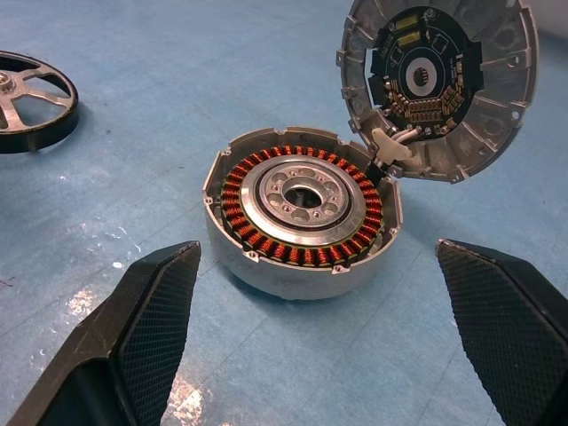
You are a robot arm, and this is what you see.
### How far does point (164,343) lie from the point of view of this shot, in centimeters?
7.5 centimeters

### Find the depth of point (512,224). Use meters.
0.237 meters

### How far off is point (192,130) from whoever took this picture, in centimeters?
26.6 centimeters

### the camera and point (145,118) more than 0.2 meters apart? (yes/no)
yes

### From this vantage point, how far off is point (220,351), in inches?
6.4 inches

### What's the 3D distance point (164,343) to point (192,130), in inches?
8.5 inches

